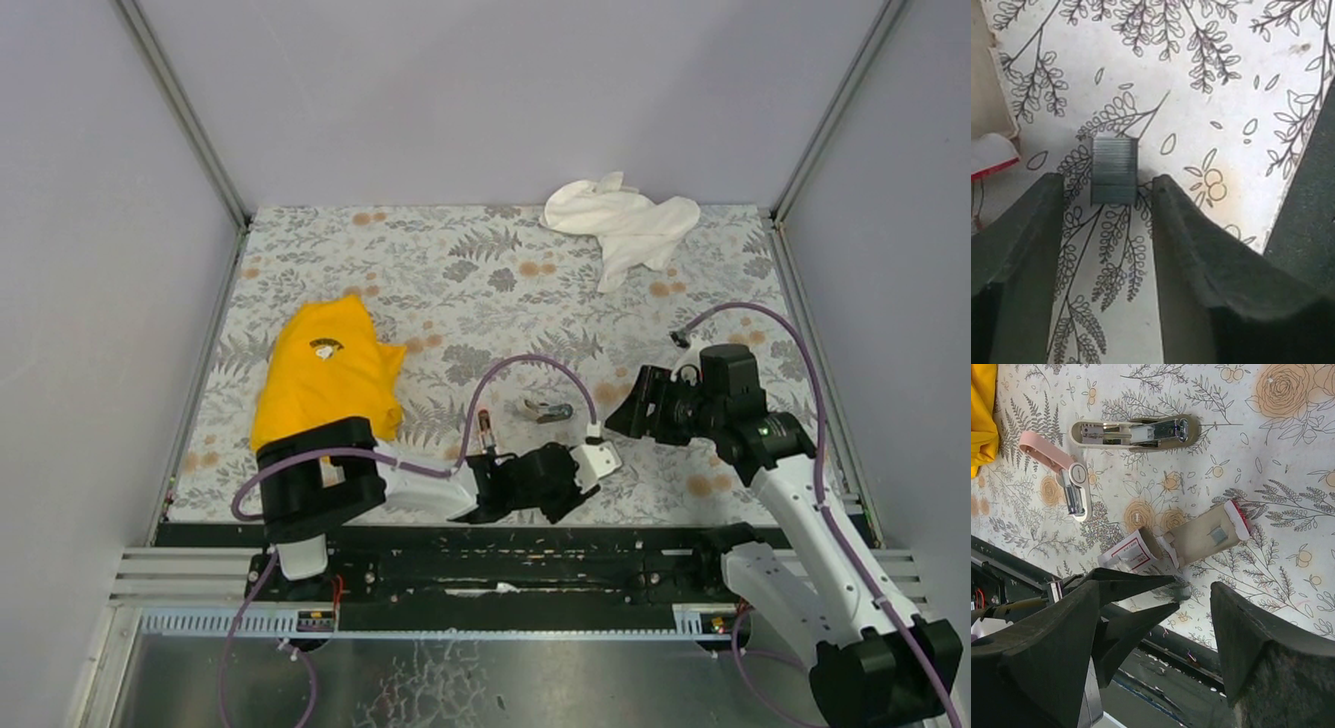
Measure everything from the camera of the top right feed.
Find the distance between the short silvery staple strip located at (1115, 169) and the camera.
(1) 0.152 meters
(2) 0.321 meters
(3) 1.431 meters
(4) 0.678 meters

1

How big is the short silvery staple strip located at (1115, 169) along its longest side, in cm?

1.9 centimeters.

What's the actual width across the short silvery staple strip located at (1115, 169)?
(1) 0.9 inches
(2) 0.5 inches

2

